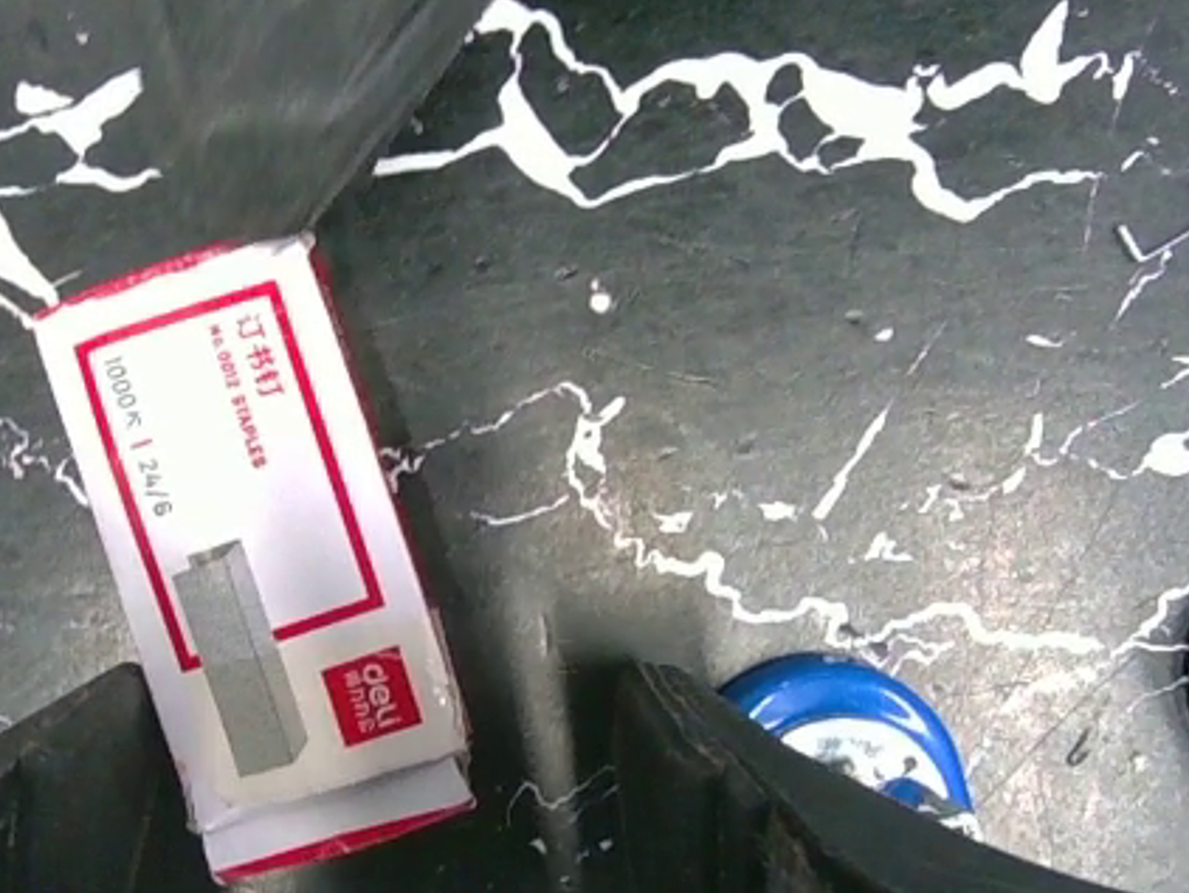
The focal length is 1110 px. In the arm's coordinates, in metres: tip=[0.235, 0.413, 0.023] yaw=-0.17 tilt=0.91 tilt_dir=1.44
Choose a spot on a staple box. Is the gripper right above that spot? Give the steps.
Staple box: at (252, 581)
Where the gripper would land: (387, 684)
Gap right in the picture ≈ -0.016 m
Gap up in the picture ≈ 0.014 m
Picture right, in the arm's axes = (cos(yaw), sin(yaw)) = (cos(-0.17), sin(-0.17)) = (0.986, -0.169)
Picture up, in the arm's axes = (-sin(yaw), cos(yaw)) = (0.169, 0.986)
Move = gap right × picture right + gap up × picture up = -0.016 × (0.986, -0.169) + 0.014 × (0.169, 0.986) = (-0.013, 0.017) m
Target = tip + move = (0.235, 0.413) + (-0.013, 0.017) = (0.222, 0.430) m
Length of the move = √((-0.013)² + 0.017²) = 0.021 m
Lined up (within 0.02 m)? 0.021 ≥ 0.02, so no
